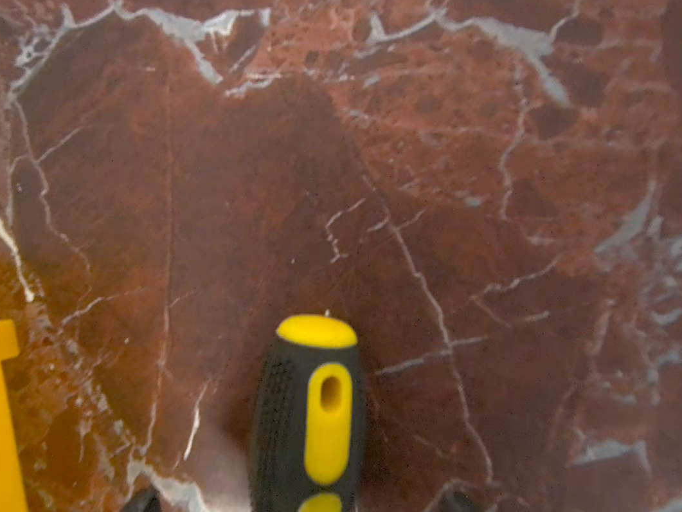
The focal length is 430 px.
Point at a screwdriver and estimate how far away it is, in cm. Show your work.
Pixel: (306, 443)
Edge pixels: (249, 477), (357, 486)
Apparent size = sqrt((357 - 249)^2 + (486 - 477)^2) = 108 px
Actual size: about 2.4 cm
Depth = focal length * actual size / apparent size = 430 * 2.4 / 108 = 9.6 cm
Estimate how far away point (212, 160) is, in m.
0.119
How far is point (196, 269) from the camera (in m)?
0.119
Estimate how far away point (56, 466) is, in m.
0.126
